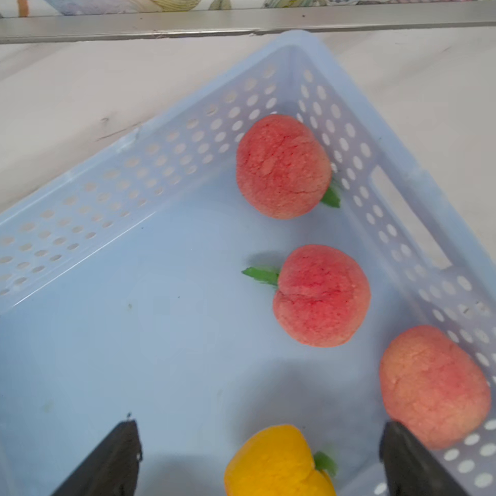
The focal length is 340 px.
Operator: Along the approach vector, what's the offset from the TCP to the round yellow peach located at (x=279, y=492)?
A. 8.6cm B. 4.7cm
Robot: B. 4.7cm
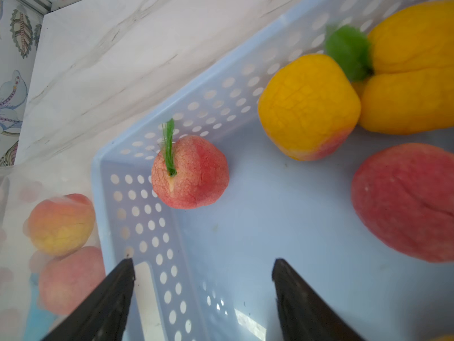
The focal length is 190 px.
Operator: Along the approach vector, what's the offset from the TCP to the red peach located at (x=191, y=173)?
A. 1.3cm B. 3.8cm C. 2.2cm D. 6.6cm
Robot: D. 6.6cm
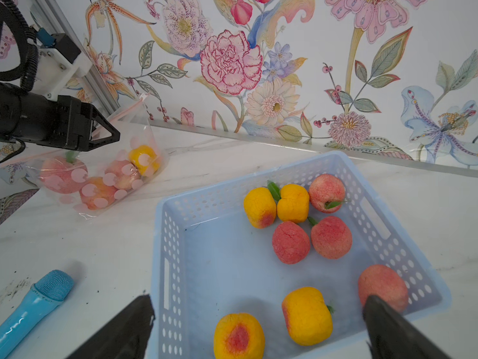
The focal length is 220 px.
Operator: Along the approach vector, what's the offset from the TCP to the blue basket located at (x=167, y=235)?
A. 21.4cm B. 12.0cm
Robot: A. 21.4cm
